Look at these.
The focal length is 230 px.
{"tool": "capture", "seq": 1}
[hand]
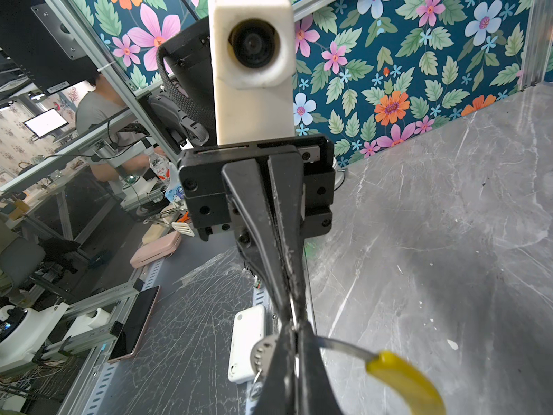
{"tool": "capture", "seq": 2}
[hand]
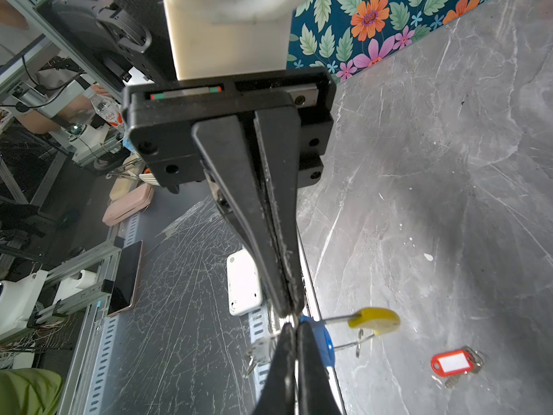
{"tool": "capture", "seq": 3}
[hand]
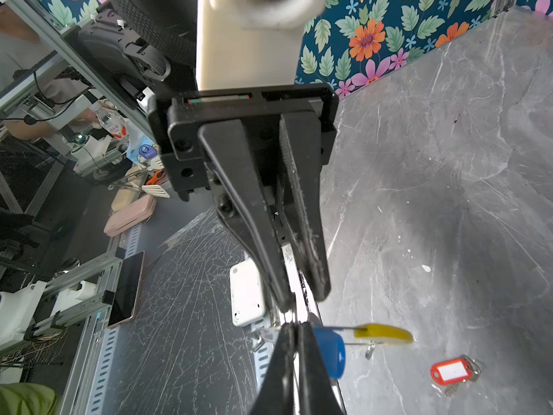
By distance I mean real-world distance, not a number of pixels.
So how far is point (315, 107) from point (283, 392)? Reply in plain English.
The Euclidean distance from point (315, 107) to point (283, 392) measures 0.125 meters.
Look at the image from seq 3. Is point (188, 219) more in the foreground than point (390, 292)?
No
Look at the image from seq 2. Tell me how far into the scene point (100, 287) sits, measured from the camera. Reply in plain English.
The distance between the lens and point (100, 287) is 0.627 meters.
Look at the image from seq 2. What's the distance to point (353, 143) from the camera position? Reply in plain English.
Measured from the camera, point (353, 143) is 0.508 meters away.
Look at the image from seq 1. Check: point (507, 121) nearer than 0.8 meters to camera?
Yes
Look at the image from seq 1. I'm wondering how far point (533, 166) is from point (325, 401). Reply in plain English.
The vector from point (325, 401) to point (533, 166) has a length of 0.618 meters.
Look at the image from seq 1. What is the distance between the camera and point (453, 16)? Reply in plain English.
The camera is separated from point (453, 16) by 0.533 meters.
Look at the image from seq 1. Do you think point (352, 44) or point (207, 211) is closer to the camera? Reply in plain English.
Of point (352, 44) and point (207, 211), the one in front from the camera's view is point (207, 211).
